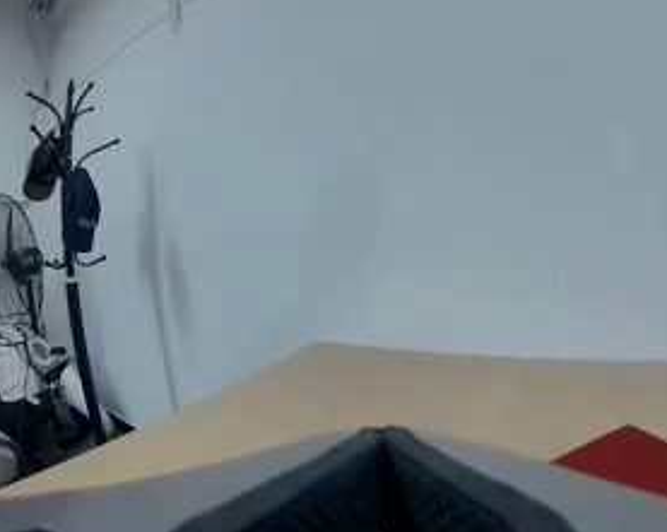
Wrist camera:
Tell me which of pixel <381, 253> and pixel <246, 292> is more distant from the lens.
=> Pixel <246, 292>.
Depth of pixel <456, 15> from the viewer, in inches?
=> About 31.0 inches.
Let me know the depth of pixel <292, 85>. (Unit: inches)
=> About 42.7 inches.
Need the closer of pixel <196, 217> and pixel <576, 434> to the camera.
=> Pixel <576, 434>.
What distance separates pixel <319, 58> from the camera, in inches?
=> About 40.3 inches.
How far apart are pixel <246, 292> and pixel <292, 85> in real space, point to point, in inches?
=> About 28.0 inches.
